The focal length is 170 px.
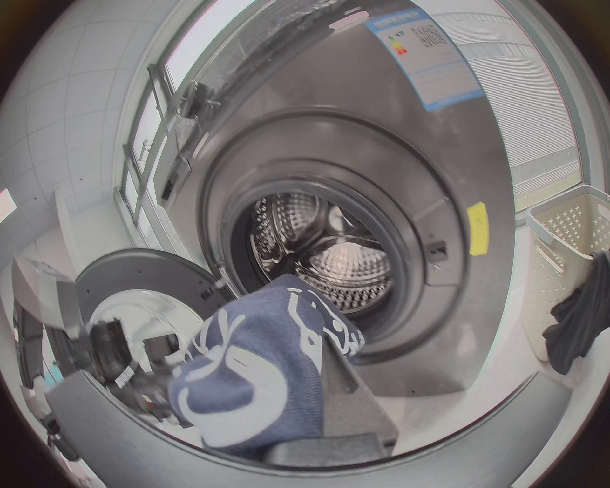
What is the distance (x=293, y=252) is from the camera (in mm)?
624

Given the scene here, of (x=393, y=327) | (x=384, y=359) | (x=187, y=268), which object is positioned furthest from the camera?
(x=187, y=268)

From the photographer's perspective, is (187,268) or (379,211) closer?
(379,211)

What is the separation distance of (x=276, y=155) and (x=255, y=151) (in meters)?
0.031

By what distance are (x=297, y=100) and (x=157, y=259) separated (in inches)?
14.12

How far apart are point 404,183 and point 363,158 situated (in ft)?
0.149

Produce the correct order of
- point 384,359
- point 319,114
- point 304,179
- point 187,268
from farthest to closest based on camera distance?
point 187,268, point 384,359, point 304,179, point 319,114

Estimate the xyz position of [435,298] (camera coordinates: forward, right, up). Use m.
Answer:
(0.169, 0.163, -0.069)

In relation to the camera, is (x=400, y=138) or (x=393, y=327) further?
(x=393, y=327)

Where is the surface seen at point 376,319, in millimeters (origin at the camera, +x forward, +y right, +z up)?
(240, 115, -124)

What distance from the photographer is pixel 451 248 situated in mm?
139

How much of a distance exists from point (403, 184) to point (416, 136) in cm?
4.6

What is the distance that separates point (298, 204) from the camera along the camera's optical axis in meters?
0.531

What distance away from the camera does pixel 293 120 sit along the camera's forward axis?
147 millimetres

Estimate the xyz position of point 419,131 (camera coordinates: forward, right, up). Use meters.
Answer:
(0.106, 0.097, 0.095)

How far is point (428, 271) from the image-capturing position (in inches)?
6.38

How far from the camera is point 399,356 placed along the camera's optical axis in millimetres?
233

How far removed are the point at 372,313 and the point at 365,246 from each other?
25.3cm

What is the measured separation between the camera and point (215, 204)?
256 millimetres

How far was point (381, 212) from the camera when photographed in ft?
0.516

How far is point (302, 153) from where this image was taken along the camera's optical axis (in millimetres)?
165

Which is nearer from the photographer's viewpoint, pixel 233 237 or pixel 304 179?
pixel 304 179

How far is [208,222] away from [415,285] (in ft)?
1.139
